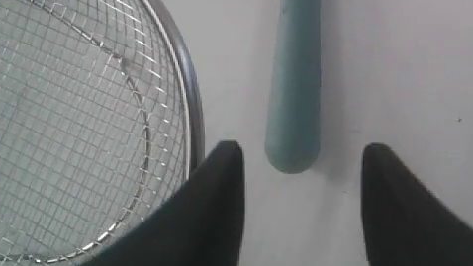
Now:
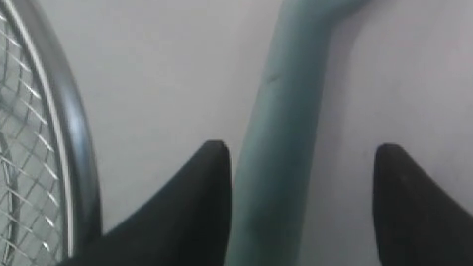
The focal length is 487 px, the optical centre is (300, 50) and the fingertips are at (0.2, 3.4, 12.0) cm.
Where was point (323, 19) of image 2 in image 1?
out of view
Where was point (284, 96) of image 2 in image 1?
[295, 21]
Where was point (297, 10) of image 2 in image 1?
out of view
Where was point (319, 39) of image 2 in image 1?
out of view
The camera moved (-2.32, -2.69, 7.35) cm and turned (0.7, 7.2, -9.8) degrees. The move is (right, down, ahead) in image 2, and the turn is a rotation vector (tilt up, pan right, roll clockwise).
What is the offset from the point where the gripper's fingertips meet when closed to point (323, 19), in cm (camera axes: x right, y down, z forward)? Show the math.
Same point in image 1: out of view, so can't triangulate
Depth ≈ 14.8 cm
Right of the camera = (x − centre x) × depth / focal length = (323 − 300) × 14.8 / 487 = 0.7 cm
Down from the camera = (y − centre y) × depth / focal length = (19 − 50) × 14.8 / 487 = -0.9 cm
From the fingertips = (right, down, depth) − fingertips = (0.7, -0.9, 14.8) − (0.2, 3.4, 12.0) = (0.5, -4.3, 2.8) cm
Would the fingertips close on that exact spot? no
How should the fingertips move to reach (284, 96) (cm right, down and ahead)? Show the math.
Same point in image 1: (295, 21)
Lens distortion: small
Corrected for the turn = (295, 21) rotated by (-0.7, -7.2, 9.8) degrees = (238, 21)
Disparity in y = 21 − 96 = -75 px
Pixels from centre = 21 − 50 = -29 px
Depth = (focal length × move down − pixels from centre × move ahead) / disparity = (487 × (-2.69) − (-29) × 7.35) / (-75) = (-1310.03 − (-213.15)) / (-75) = -1096.88 / (-75) = 14.6 cm
Right of the camera = (x − centre x) × depth / focal length = (284 − 300) × 14.6 / 487 = -0.5 cm
Down from the camera = (y − centre y) × depth / focal length = (96 − 50) × 14.6 / 487 = 1.4 cm
From the fingertips = (right, down, depth) − fingertips = (-0.5, 1.4, 14.6) − (0.2, 3.4, 12.0) = (-0.7, -2.0, 2.6) cm
Would the fingertips close on that exact spot? no
